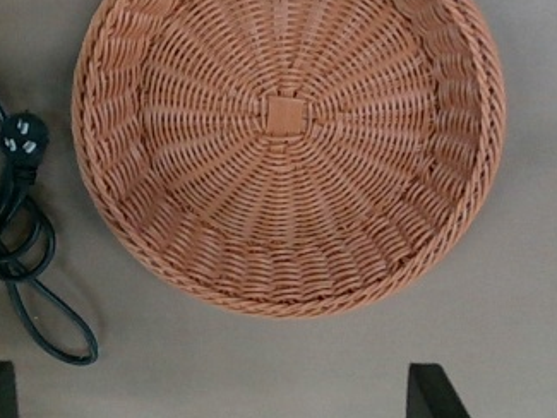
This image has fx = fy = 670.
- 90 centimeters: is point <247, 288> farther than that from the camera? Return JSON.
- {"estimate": false}
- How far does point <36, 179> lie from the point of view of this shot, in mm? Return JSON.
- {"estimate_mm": 524}
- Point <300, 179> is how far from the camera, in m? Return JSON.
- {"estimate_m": 0.503}
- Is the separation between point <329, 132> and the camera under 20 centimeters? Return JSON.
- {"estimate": false}
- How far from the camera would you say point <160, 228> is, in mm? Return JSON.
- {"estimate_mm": 500}
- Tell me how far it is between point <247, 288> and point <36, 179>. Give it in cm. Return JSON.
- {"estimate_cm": 18.9}
